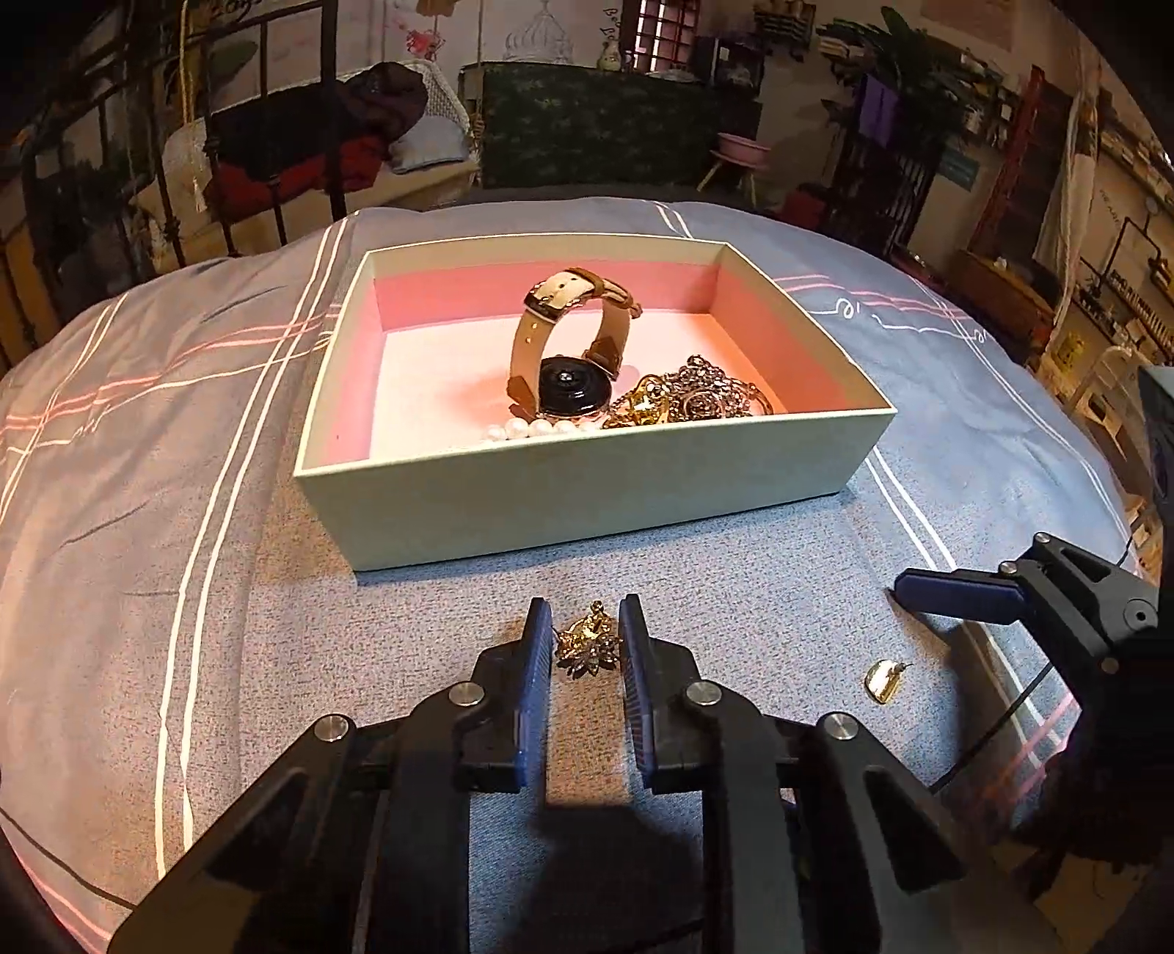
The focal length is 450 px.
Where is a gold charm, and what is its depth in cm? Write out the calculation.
Position in the image: (588, 647)
Edges: (581, 618), (594, 675)
Size in pixels = sqrt((594 - 581)^2 + (675 - 618)^2) = 58 px
Real size: about 1.7 cm
Distance = focal length * real size / size in pixels = 450 * 1.7 / 58 = 13.2 cm
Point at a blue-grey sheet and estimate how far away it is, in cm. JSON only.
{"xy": [210, 574], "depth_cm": 12.8}
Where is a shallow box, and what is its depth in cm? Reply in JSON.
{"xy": [397, 468], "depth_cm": 10.3}
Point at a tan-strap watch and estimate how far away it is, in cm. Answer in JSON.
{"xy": [569, 289], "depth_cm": 14.8}
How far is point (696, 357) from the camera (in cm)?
21.2
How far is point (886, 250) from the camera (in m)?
1.76
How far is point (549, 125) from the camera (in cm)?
175.1
